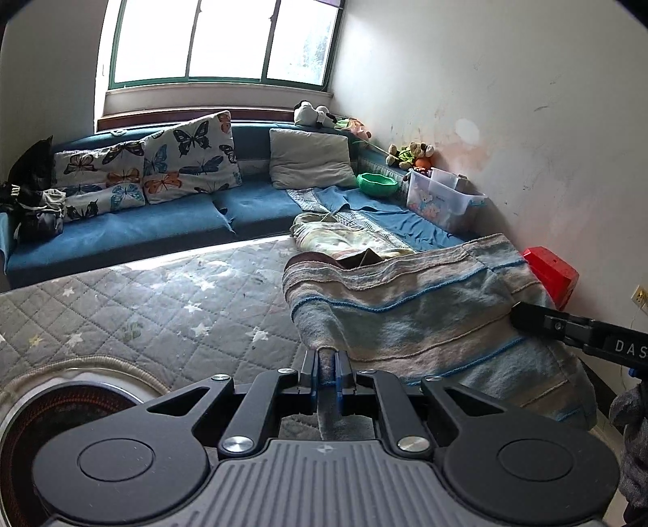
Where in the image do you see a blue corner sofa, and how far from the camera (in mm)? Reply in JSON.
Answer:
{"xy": [142, 227], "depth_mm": 1102}

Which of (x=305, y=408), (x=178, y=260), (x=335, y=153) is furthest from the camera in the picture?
(x=335, y=153)

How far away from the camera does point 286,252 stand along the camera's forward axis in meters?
0.503

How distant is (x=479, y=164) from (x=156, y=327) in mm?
1818

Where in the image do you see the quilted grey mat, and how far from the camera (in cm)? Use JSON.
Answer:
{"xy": [142, 300], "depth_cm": 34.3}

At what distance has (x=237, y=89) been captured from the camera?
202.3 centimetres

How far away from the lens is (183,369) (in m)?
0.275

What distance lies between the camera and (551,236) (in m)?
1.247

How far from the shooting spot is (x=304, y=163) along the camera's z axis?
6.028ft

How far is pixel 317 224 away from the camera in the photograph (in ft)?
1.768

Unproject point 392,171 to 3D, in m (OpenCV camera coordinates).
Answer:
(0.440, -0.753, 1.880)

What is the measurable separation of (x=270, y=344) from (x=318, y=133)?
1.888 metres

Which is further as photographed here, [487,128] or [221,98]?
[221,98]

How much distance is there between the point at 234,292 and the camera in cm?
39.6

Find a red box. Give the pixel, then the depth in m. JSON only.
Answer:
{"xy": [551, 276], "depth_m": 1.033}

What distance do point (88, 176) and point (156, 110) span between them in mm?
778

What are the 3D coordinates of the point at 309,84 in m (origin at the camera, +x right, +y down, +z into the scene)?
(-0.168, -1.891, 2.394)

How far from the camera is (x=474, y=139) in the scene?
59.04 inches

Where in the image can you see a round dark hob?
[61,418]

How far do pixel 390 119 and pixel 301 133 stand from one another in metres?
0.734

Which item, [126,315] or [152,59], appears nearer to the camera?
[126,315]
